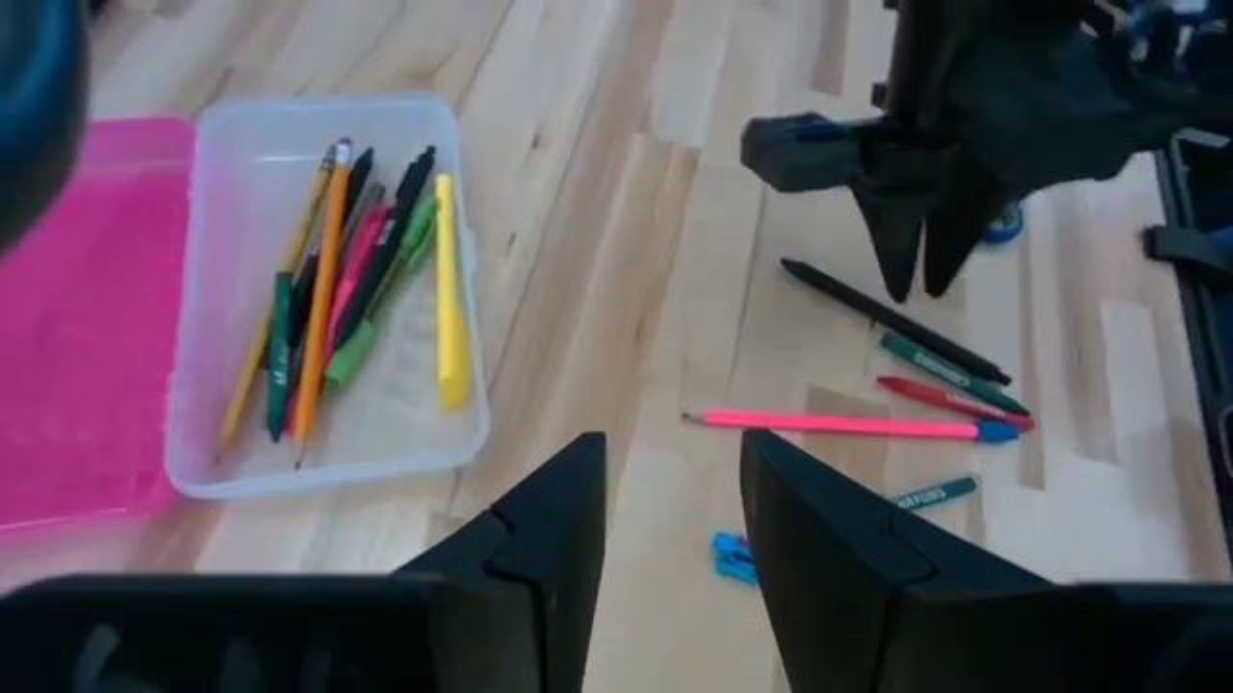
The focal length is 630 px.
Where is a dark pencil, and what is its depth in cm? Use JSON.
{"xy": [802, 270], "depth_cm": 36.8}
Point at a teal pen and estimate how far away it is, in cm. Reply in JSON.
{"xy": [896, 345], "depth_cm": 35.4}
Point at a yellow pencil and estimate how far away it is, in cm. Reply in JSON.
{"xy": [228, 430], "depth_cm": 28.5}
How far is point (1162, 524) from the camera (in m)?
0.33
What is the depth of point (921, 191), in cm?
27.5
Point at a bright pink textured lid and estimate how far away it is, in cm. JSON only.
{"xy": [91, 268], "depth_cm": 32.3}
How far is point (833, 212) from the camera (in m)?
0.39
